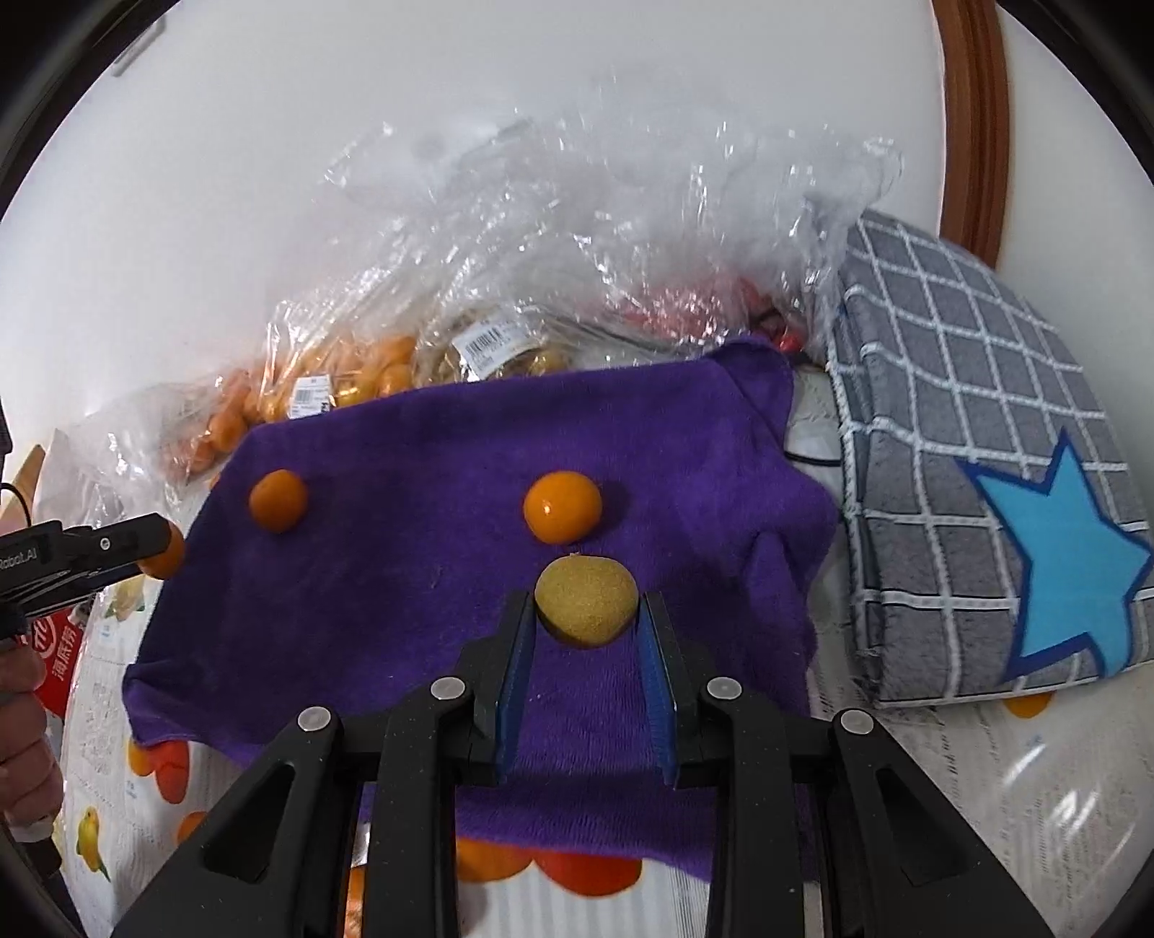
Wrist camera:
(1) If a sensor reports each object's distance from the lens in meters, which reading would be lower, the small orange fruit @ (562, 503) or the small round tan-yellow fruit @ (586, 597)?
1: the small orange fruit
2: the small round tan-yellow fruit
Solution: 2
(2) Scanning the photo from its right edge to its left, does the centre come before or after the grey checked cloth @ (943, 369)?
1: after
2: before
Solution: 1
